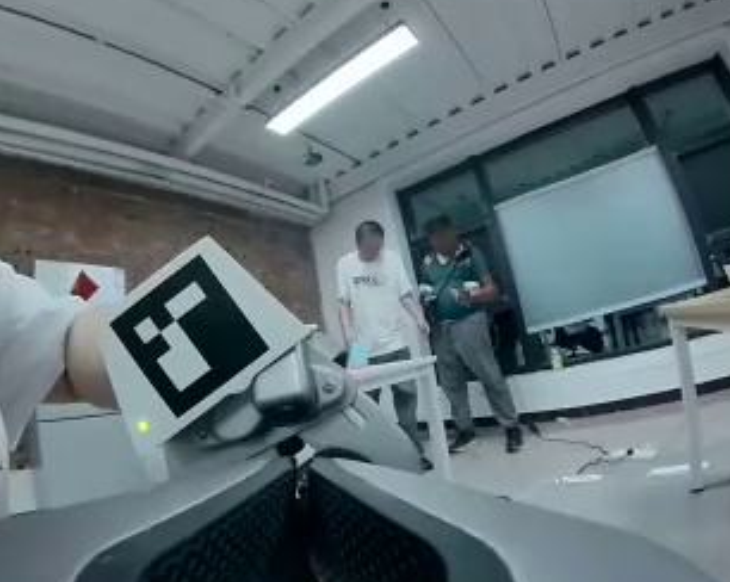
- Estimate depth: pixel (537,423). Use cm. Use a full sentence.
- From the viewpoint of this photo, pixel (537,423) is 291 cm away.
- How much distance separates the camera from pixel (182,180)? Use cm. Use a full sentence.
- The range from the camera to pixel (182,180) is 284 cm.
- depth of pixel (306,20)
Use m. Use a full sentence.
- The z-distance from the camera to pixel (306,20) is 1.92 m.
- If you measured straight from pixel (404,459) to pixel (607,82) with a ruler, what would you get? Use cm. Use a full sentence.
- The distance separating pixel (404,459) and pixel (607,82) is roughly 385 cm.
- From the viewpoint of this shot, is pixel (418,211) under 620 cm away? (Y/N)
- Y
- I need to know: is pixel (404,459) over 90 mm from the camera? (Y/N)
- Y
